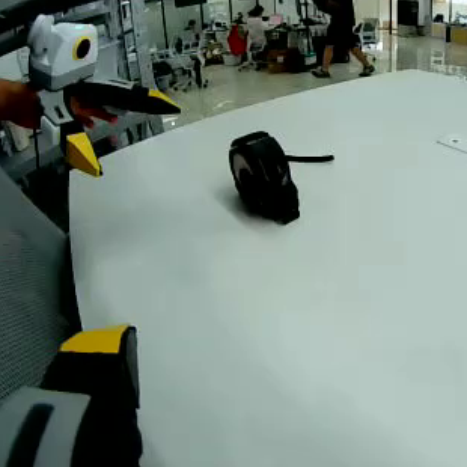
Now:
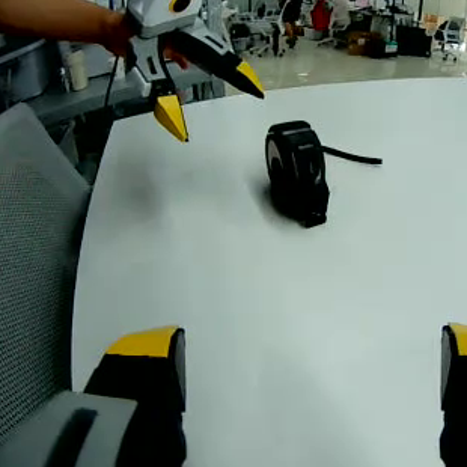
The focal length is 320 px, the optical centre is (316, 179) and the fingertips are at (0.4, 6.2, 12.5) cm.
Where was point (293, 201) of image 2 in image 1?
[268, 202]
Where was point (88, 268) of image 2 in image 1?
[87, 308]
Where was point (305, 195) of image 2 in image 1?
[278, 195]
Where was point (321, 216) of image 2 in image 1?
[296, 211]
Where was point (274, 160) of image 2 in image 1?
[242, 170]
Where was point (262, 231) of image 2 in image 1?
[244, 235]
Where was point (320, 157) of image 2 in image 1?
[284, 159]
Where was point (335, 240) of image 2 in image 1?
[310, 234]
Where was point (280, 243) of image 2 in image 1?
[263, 242]
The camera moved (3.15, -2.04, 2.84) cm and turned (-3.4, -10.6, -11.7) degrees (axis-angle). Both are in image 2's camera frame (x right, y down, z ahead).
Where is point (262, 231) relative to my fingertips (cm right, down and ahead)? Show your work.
Match in image 1: (244, 235)
Lens distortion: small
With the camera's turn undone = (244, 235) rotated by (3.4, 10.6, 11.7) degrees = (297, 205)
Shift in x = 297 - 262 = 35 px
Pixels from centre = 297 - 316 = -19 px
Depth = (focal length × move right - pixels from centre × move ahead) / shift = (320 × 3.15 - (-19) × 2.84) / 35 = (1008 - (-53.96)) / 35 = 1061.96 / 35 = 30.3 cm
Right of the camera = (x - centre x) × depth / focal length = (262 - 316) × 30.3 / 320 = -5.1 cm
Down from the camera = (y - centre y) × depth / focal length = (231 - 179) × 30.3 / 320 = 4.9 cm
Offset = (right, down, depth) - fingertips = (-5.1, 4.9, 30.3) - (0.4, 6.2, 12.5) = (-5.5, -1.3, 17.8) cm
Between the fingers? no
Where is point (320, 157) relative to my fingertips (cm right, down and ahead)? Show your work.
Match in image 1: (284, 159)
Lens distortion: small
With the camera's turn undone = (284, 159) rotated by (3.4, 10.6, 11.7) degrees = (350, 140)
Shift in x = 350 - 320 = 30 px
Pixels from centre = 350 - 316 = 34 px
Depth = (focal length × move right - pixels from centre × move ahead) / shift = (320 × 3.15 - 34 × 2.84) / 30 = (1008 - 96.56) / 30 = 911.44 / 30 = 30.4 cm
Right of the camera = (x - centre x) × depth / focal length = (320 - 316) × 30.4 / 320 = 0.4 cm
Down from the camera = (y - centre y) × depth / focal length = (157 - 179) × 30.4 / 320 = -2.1 cm
Offset = (right, down, depth) - fingertips = (0.4, -2.1, 30.4) - (0.4, 6.2, 12.5) = (0.0, -8.3, 17.9) cm
Between the fingers? no
